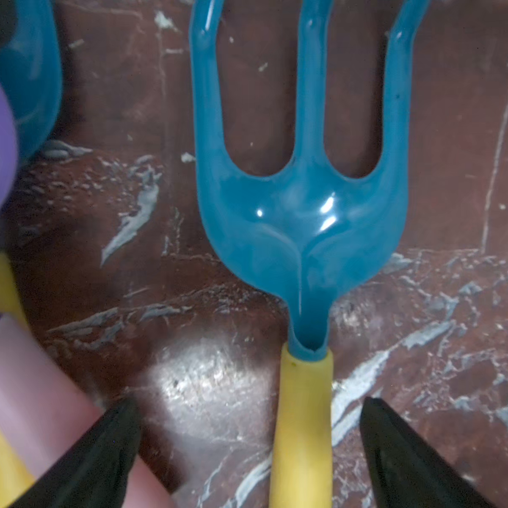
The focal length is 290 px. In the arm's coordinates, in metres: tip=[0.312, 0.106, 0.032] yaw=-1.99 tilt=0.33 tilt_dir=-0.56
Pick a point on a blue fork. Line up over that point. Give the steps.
Blue fork: pixel (304, 228)
Where the gripper would land: (247, 375)
Offset right in the image ≈ 0.017 m
Offset up in the image ≈ 0.057 m
Image right, in the arm's axes = (cos(yaw), sin(yaw)) = (cos(-1.99), sin(-1.99)) = (-0.407, -0.913)
Image up, in the arm's axes = (-sin(yaw), cos(yaw)) = (0.913, -0.407)
Move = offset right × image right + offset up × image up = 0.017 × (-0.407, -0.913) + 0.057 × (0.913, -0.407) = (0.045, -0.039) m
Goal = tip + move = (0.312, 0.106) + (0.045, -0.039) = (0.357, 0.067) m
Distance to move = √(0.045² + (-0.039)²) = 0.060 m
Lined up to begin with (within 0.02 m)? 0.060 ≥ 0.02, so no
